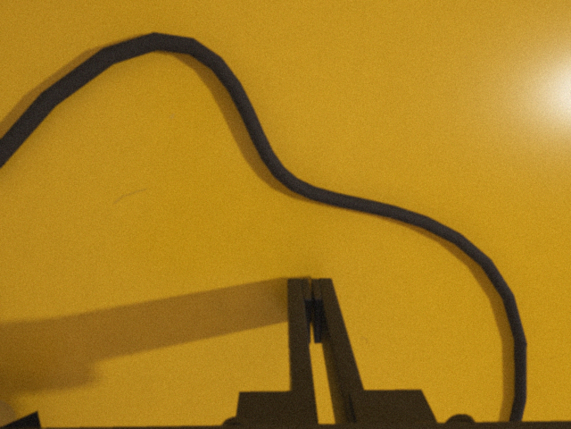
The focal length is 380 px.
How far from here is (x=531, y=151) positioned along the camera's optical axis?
0.142 metres

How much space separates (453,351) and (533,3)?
0.438 feet

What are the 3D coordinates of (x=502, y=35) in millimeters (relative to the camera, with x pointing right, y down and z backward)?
(73, -60, -128)

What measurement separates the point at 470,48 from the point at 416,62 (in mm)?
20

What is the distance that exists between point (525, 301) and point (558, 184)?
0.165 feet

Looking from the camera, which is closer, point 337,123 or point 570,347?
point 337,123

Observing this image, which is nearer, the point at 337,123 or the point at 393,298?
the point at 337,123

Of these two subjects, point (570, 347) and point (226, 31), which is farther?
point (570, 347)

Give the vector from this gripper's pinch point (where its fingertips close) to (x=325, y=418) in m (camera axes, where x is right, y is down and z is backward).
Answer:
(0.008, 0.054, -0.020)

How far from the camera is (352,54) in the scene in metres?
0.121

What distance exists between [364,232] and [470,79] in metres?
0.064

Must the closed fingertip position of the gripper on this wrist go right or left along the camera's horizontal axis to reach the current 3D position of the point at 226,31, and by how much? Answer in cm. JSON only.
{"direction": "left", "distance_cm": 2.6}

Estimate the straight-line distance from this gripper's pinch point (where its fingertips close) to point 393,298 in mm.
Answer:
35

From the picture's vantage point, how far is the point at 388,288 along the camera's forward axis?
146 mm

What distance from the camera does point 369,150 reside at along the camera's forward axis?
130mm

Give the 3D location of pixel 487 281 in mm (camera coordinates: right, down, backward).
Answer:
(82, 27, -155)

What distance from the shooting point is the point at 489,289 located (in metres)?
0.156

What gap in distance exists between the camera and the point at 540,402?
179mm

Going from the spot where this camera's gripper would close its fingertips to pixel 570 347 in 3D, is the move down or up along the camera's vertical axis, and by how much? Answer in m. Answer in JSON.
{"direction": "down", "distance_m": 0.030}

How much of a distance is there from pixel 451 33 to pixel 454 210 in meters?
0.061

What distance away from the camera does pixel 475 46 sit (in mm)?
128

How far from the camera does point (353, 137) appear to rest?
0.128 meters

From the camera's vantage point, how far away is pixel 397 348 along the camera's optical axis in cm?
15.5

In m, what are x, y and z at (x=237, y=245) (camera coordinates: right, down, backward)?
(-0.016, 0.011, -0.130)

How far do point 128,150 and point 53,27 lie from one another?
0.122 ft

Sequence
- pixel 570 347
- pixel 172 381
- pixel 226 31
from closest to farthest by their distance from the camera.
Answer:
pixel 226 31
pixel 172 381
pixel 570 347

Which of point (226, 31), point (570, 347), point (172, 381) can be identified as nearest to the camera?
point (226, 31)
